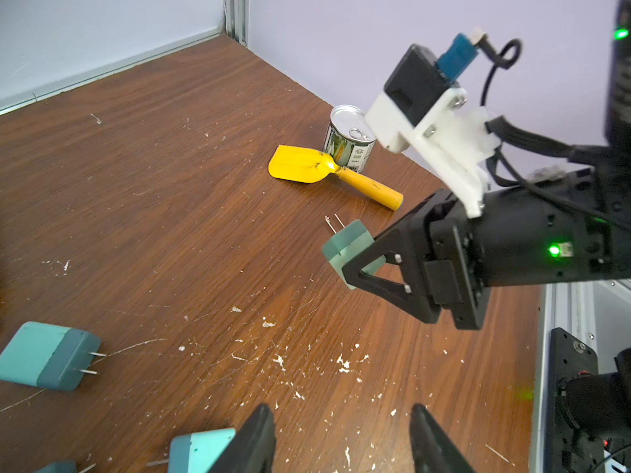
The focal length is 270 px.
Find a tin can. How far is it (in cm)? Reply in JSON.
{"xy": [349, 142], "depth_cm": 37.1}
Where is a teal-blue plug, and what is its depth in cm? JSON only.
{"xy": [48, 354], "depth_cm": 19.7}
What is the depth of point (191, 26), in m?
0.48
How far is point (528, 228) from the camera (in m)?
0.14
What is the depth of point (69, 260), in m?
0.26
